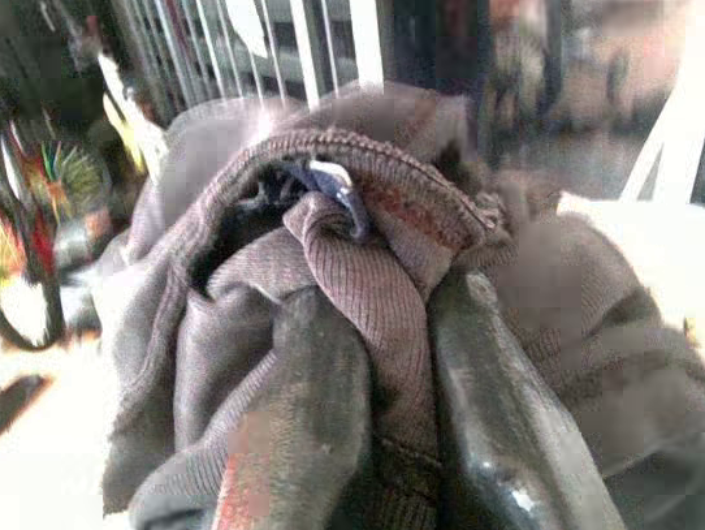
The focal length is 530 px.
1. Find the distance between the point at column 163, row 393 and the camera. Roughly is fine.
4 in
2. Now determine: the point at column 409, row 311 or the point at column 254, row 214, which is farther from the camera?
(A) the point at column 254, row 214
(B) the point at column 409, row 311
(A) the point at column 254, row 214
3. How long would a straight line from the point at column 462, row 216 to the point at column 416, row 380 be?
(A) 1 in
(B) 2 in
(A) 1 in
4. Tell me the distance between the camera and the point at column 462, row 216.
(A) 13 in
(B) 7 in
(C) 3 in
(C) 3 in
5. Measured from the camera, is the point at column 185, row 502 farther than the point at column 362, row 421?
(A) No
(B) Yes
(B) Yes
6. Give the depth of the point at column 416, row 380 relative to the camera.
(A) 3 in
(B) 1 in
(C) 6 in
(A) 3 in
